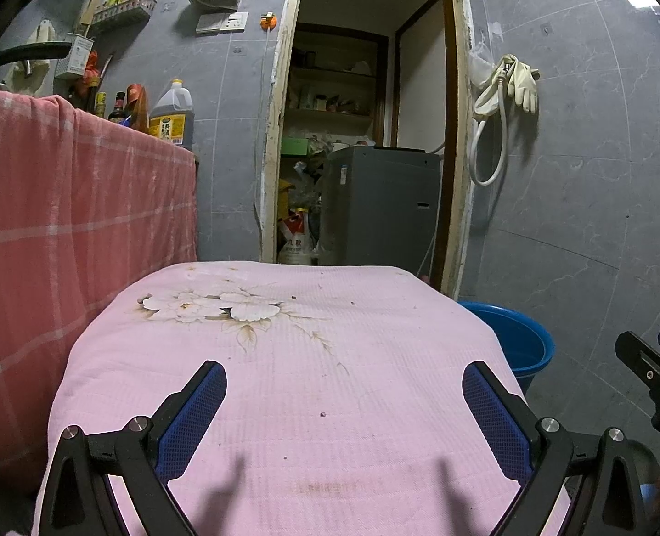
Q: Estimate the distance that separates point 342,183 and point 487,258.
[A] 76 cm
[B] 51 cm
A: A
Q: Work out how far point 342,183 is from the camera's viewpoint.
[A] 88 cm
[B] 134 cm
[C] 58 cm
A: B
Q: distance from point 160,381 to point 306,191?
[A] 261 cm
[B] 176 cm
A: B
